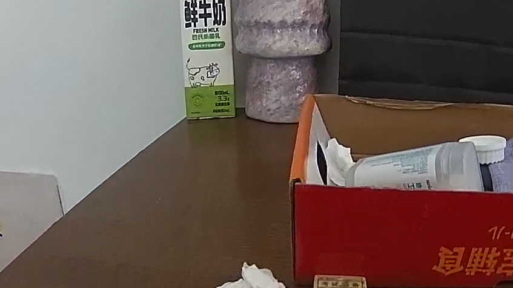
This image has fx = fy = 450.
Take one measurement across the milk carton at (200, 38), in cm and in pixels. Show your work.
Real size ≈ 7.1 cm
Opposite edges: (181, 40), (231, 37)
Apparent size = √((231 − 181)² + (40 − 37)²) = 50 px
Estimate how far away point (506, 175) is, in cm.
30.5
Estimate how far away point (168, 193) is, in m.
0.418
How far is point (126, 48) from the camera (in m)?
0.737
